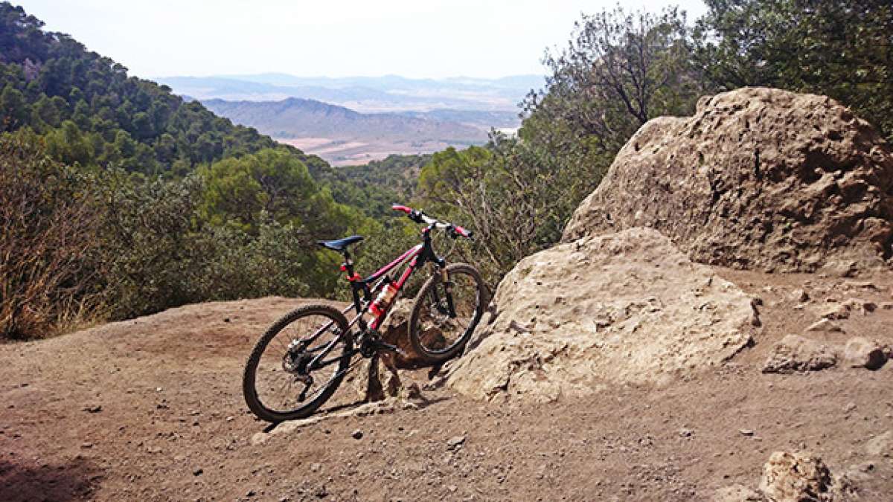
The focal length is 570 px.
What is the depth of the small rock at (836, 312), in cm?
390.4
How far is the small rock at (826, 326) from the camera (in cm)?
375.8
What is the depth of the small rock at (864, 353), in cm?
325.4
